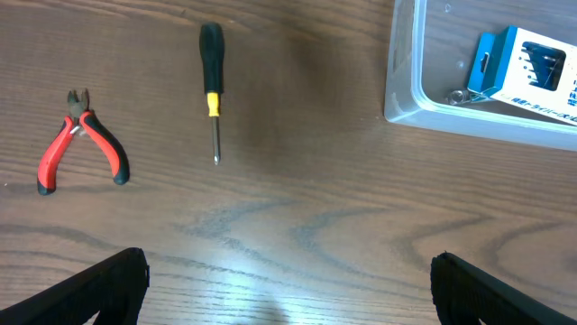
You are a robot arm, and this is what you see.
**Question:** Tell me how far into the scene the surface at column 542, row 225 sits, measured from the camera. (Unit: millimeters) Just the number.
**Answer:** 324

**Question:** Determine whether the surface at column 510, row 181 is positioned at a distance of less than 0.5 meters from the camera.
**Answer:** Yes

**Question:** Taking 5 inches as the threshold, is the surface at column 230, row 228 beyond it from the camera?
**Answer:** Yes

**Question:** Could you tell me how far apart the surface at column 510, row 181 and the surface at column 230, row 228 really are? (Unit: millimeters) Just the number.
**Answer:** 315

